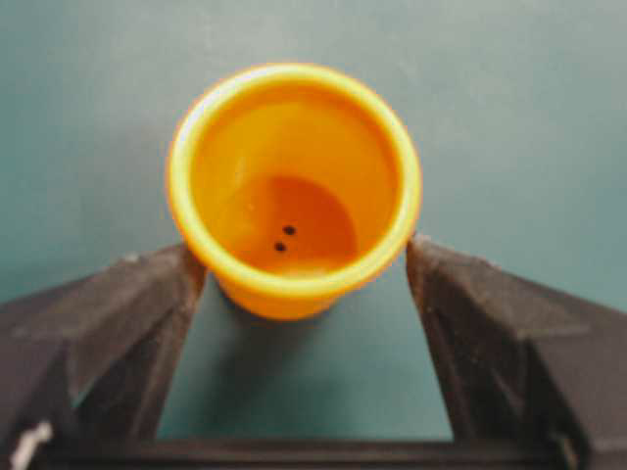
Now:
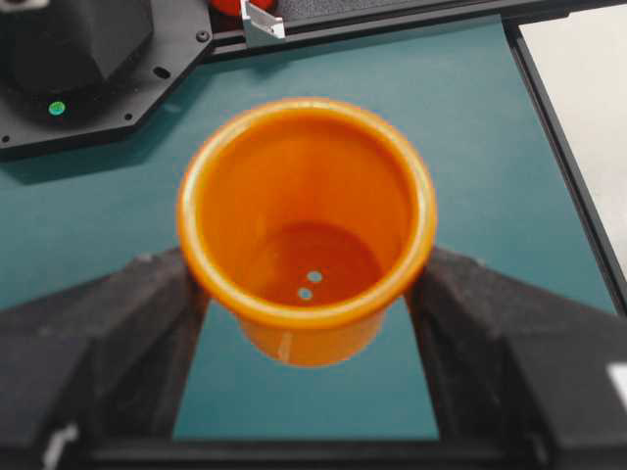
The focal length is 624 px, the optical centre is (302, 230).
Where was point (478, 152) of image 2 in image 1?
out of view
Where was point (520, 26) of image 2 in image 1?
out of view
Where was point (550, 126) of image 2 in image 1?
out of view
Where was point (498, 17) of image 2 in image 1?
out of view
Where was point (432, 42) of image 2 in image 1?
out of view
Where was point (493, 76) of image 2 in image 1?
out of view
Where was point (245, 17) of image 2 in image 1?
out of view
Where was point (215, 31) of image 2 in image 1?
out of view
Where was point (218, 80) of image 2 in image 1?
out of view
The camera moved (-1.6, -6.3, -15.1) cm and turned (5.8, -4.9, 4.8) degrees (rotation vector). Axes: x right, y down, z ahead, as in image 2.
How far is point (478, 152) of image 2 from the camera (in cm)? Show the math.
Same point in image 1: out of view, so can't triangulate
Estimated depth ≈ 41.7 cm
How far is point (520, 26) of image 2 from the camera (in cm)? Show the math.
Same point in image 1: out of view, so can't triangulate
Estimated depth ≈ 46.6 cm
